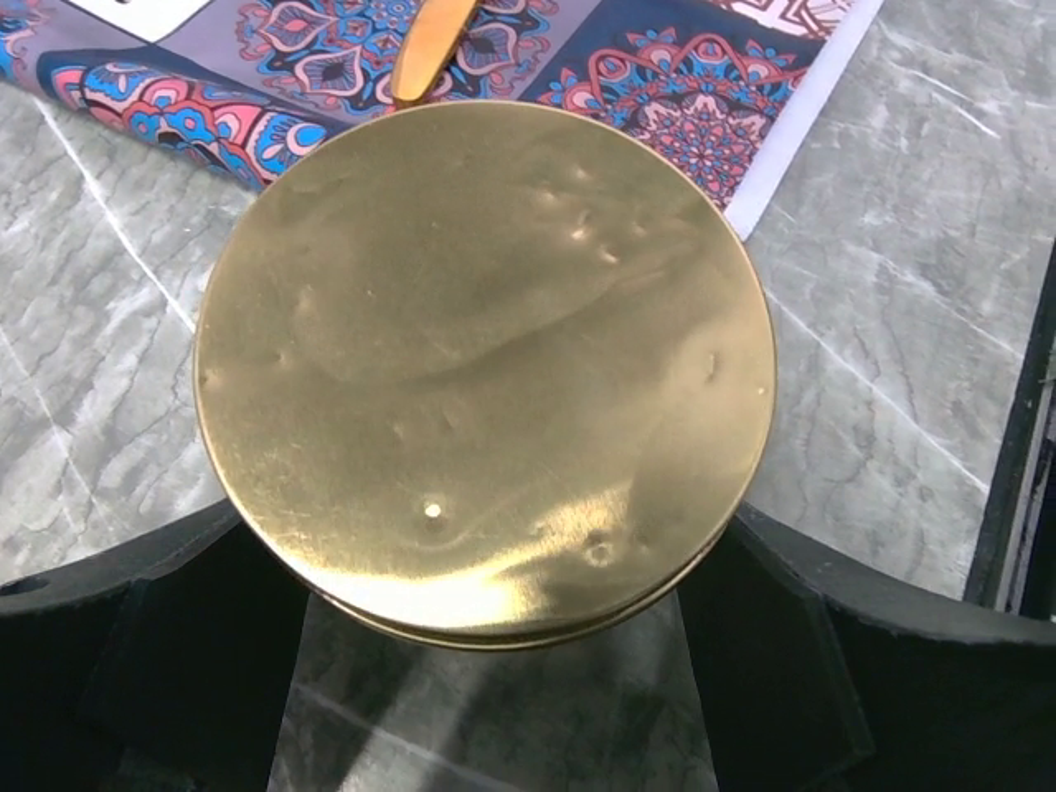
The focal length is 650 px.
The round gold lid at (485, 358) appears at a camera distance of 8.9 cm.
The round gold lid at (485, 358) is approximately 8.1 cm in width.
